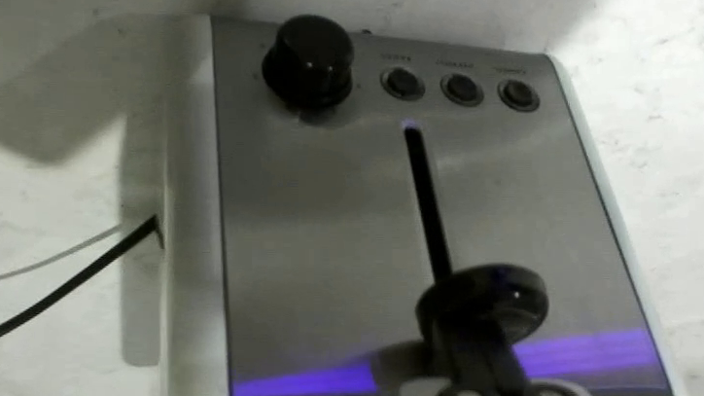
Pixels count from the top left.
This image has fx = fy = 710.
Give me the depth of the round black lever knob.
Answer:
16.1 cm
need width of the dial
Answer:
2.8 cm
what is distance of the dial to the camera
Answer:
21.7 cm
